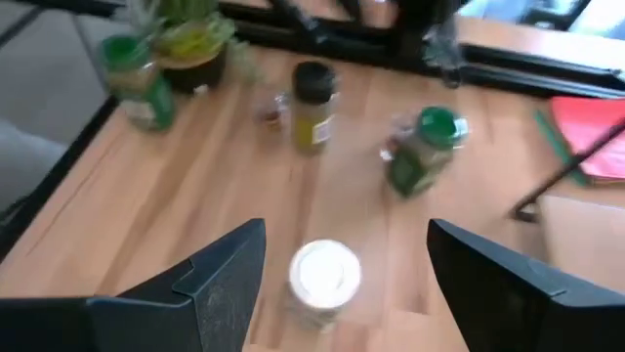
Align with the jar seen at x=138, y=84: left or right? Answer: Left
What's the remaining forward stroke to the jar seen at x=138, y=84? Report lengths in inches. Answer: 9.3 inches
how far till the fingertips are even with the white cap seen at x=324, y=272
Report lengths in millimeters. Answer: 74 millimeters
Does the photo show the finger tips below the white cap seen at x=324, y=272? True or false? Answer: False
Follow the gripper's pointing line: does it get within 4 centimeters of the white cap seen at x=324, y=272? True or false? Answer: False
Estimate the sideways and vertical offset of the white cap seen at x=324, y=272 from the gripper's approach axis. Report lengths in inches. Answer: Left: 0.3 inches / down: 2.9 inches
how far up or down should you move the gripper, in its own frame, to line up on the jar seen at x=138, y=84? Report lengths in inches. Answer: Up: 1.3 inches
